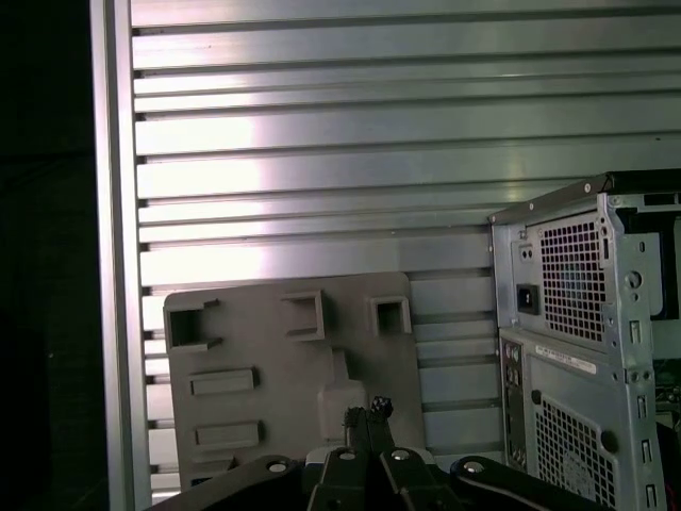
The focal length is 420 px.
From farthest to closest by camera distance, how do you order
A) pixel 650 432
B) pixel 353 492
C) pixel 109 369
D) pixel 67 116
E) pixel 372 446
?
pixel 67 116, pixel 109 369, pixel 650 432, pixel 372 446, pixel 353 492

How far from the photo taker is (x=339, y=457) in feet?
0.368

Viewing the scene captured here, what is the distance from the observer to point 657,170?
0.712 feet

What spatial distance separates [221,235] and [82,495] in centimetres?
120.5

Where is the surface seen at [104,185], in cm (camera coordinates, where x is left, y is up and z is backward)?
(21.3, 6.7, -37.7)

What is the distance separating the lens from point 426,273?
383 millimetres

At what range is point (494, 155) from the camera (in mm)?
387

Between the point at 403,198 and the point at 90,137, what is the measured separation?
45.09 inches

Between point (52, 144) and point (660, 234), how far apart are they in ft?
4.641

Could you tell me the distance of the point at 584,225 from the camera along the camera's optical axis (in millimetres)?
262

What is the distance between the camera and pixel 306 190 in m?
0.383

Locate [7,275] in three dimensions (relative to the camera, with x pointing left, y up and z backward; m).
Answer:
(0.949, -0.043, -1.187)

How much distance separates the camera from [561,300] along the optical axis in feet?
0.970

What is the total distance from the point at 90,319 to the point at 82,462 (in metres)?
0.399

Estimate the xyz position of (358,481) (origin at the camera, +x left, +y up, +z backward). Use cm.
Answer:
(-0.4, -5.1, -9.7)

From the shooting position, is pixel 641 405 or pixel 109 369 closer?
pixel 641 405

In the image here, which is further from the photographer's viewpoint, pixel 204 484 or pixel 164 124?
pixel 164 124

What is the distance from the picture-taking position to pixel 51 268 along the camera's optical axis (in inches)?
46.85

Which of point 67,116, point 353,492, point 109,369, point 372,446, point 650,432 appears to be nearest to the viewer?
point 353,492

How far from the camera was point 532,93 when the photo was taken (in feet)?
1.276

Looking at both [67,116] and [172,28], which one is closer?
[172,28]

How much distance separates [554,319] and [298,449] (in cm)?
23.7

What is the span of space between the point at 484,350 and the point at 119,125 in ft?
1.279
